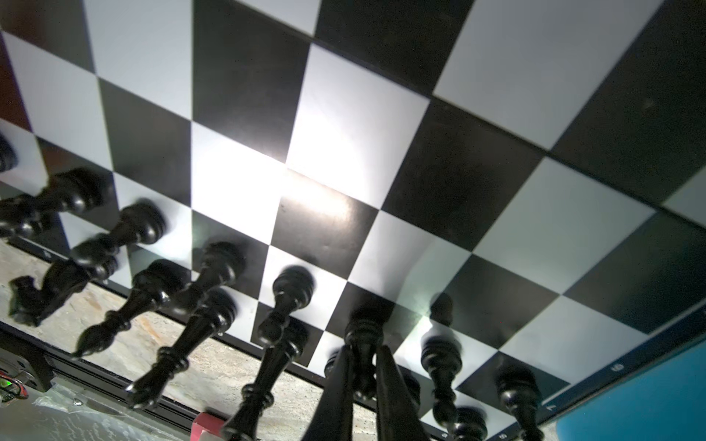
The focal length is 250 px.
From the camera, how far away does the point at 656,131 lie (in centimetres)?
5.5

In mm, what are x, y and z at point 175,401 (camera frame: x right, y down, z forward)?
(-171, 157, 226)

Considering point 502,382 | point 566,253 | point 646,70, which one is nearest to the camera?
point 646,70

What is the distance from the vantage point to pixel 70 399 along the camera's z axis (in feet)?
0.854

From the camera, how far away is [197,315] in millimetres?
105

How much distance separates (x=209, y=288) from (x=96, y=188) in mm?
60

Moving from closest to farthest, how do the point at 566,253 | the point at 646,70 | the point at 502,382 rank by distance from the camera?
the point at 646,70 → the point at 566,253 → the point at 502,382

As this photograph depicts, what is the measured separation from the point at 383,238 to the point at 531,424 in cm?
8.4

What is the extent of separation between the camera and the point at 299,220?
0.085 meters

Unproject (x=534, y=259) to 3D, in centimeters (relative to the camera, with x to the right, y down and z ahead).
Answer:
(5.2, 1.2, 7.5)

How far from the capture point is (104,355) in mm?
211

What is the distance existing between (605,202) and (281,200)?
0.301ft

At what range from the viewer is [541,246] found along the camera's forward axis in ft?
0.239

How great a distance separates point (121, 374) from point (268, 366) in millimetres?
228

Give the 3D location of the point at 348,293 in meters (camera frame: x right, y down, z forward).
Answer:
(-0.006, 0.028, 0.097)

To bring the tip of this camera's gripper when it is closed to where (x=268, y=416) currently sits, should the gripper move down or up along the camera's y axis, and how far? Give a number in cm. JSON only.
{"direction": "down", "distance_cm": 10.2}

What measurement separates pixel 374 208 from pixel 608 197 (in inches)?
2.40

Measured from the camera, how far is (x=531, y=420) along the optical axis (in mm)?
91

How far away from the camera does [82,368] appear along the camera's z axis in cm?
22.7

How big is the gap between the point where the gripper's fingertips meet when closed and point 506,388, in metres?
0.060

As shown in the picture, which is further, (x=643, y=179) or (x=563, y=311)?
(x=563, y=311)

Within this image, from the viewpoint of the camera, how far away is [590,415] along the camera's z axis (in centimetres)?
11.8

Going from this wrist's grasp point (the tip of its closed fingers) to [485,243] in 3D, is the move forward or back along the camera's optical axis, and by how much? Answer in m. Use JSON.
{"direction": "back", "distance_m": 0.018}

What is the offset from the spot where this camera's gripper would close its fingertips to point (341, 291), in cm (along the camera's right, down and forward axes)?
(-0.7, -2.3, 0.3)

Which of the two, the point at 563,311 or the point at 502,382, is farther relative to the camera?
the point at 502,382

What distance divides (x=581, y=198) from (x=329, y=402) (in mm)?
83
